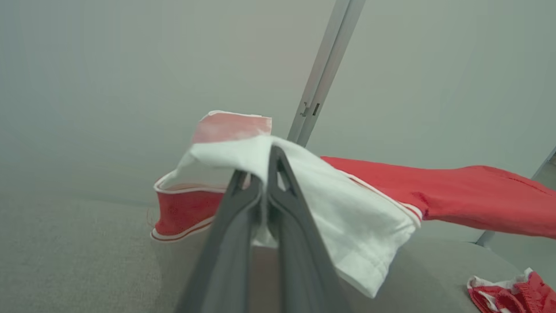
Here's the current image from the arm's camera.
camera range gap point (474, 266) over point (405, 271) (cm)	8.9
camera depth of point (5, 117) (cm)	51.3
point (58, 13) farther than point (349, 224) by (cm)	30.9
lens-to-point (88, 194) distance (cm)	64.3
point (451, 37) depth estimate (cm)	68.9
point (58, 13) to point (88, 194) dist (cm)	40.4
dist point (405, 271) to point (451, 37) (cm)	56.8
